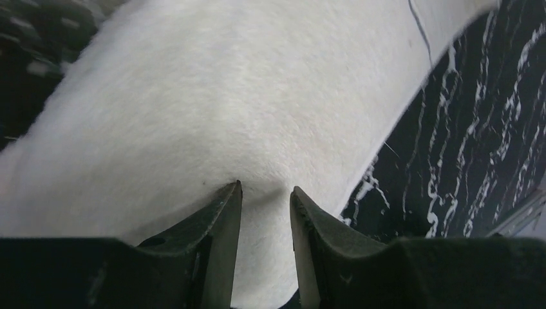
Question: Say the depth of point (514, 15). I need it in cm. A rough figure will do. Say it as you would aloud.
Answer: twenty-seven centimetres

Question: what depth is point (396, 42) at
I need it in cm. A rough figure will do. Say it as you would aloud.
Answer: nineteen centimetres

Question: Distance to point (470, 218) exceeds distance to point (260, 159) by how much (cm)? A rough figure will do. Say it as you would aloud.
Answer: twenty-three centimetres

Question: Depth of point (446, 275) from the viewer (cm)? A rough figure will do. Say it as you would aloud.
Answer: three centimetres

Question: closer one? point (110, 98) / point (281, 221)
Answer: point (110, 98)

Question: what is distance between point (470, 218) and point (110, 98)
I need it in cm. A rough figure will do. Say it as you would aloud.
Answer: forty-five centimetres

